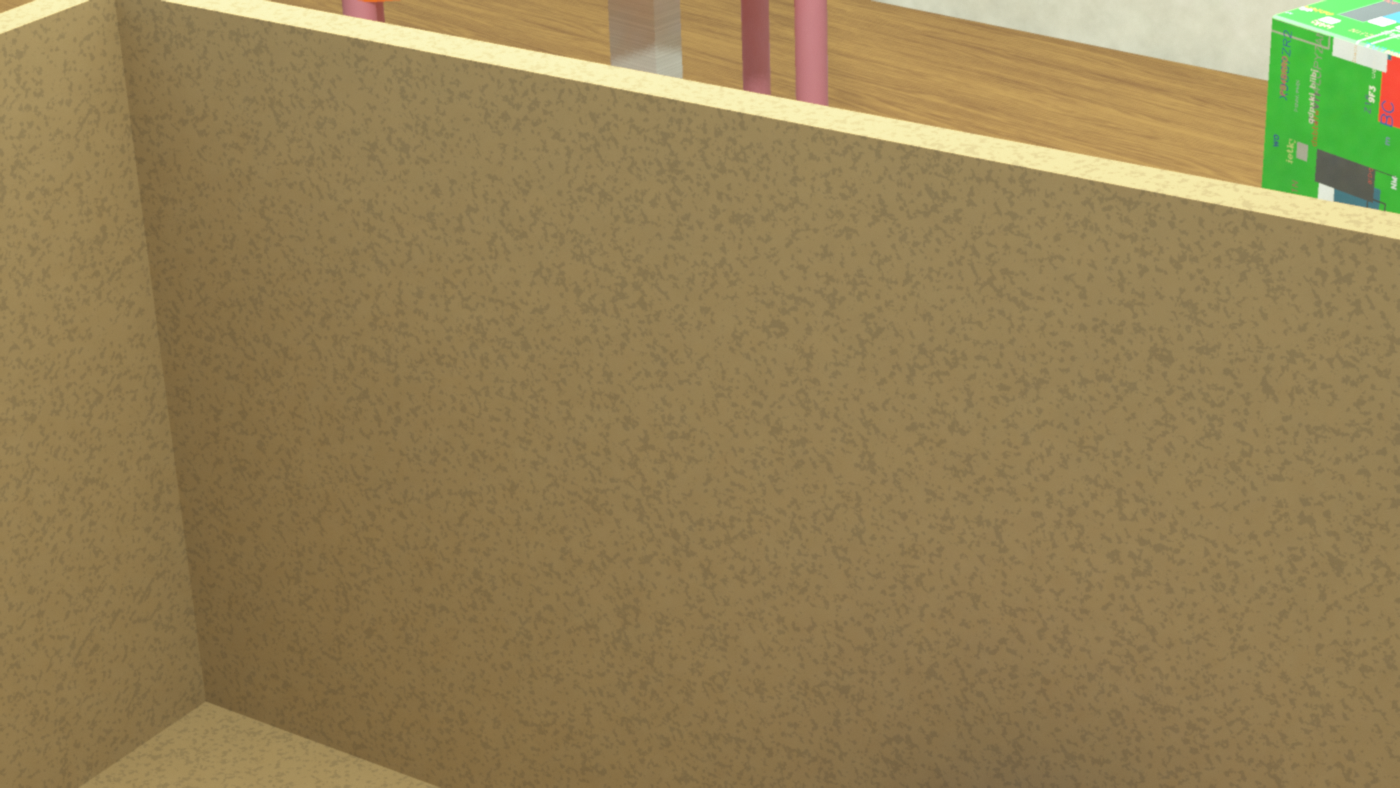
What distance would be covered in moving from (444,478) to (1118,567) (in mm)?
193

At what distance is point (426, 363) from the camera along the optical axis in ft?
2.269

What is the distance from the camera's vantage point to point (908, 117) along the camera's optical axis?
3197 millimetres

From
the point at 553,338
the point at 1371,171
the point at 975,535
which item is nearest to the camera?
the point at 975,535

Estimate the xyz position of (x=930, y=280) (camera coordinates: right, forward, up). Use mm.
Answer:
(51, 594, 25)

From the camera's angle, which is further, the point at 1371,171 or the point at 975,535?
the point at 1371,171

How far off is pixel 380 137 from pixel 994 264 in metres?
0.171

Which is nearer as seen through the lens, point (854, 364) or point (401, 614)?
point (854, 364)

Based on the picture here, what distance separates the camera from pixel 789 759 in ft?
2.211

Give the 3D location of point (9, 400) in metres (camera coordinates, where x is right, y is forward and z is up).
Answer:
(-0.179, 0.704, -0.002)

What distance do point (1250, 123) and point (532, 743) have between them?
2.546 meters

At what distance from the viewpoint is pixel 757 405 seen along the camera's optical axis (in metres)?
0.636

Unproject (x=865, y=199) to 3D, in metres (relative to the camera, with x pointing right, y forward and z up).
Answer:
(0.036, 0.596, 0.043)

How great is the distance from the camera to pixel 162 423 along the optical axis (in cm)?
75.5

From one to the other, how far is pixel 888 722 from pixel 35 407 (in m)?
0.241

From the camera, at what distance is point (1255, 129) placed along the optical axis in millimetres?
3125

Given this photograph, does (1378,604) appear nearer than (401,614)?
Yes

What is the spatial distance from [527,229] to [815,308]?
0.267ft

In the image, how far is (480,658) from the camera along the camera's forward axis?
2.373 ft

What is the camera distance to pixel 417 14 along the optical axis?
3.615 meters

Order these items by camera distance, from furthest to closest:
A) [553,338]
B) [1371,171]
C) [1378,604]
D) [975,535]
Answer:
[1371,171]
[553,338]
[975,535]
[1378,604]

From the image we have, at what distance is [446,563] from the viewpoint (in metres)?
0.716

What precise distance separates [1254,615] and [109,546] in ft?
1.076
